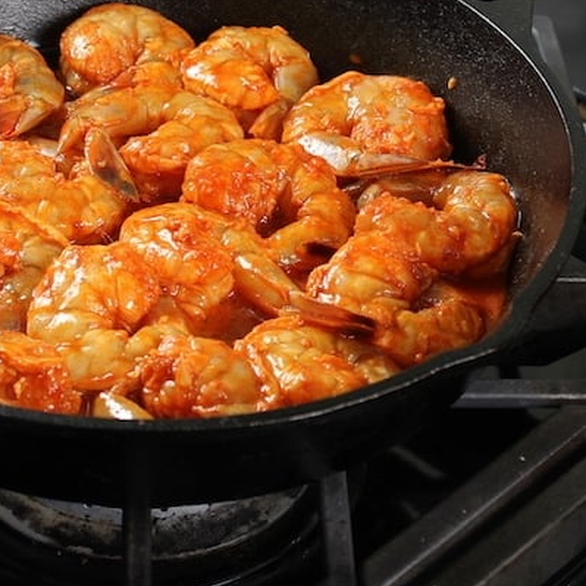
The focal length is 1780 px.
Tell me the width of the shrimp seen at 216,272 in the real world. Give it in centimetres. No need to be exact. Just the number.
4
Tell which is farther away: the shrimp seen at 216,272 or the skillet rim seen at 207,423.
shrimp
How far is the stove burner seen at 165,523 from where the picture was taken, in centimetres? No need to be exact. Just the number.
59
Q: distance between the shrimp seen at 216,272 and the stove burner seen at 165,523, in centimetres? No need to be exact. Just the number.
9
